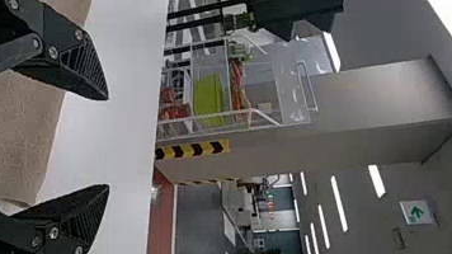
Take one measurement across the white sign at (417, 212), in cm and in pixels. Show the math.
Real span ~ 22.9 cm
Edges: (417, 201), (417, 224)
Span in the image = 224 - 201 = 23 px
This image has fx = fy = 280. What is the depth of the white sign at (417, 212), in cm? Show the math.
Depth = focal length * real span / span in the image = 280 * 22.9 / 23 = 278.8 cm
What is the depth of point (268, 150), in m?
2.601
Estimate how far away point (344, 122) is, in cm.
236.1
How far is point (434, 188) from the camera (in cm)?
268.6
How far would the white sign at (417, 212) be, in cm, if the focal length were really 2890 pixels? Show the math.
Depth = focal length * real span / span in the image = 2890 * 22.9 / 23 = 2877.4 cm
